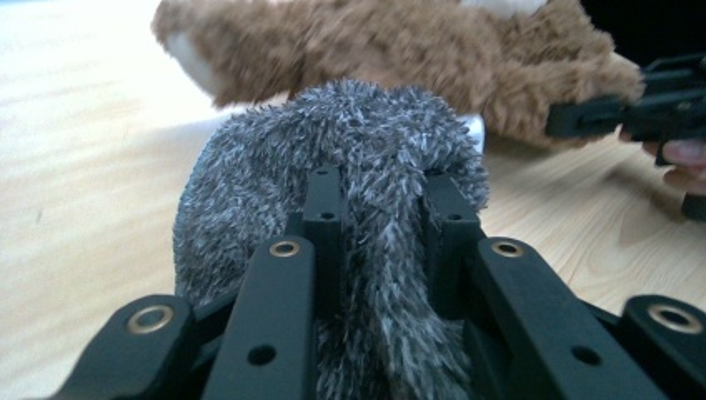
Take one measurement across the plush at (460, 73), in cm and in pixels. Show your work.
Actual span ≈ 29.0 cm
Endpoints: (188, 73), (638, 73)
Span in pixels = 638 - 188 = 450 px
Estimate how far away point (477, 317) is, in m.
0.075
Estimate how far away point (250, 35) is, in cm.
22.2
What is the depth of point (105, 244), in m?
0.212
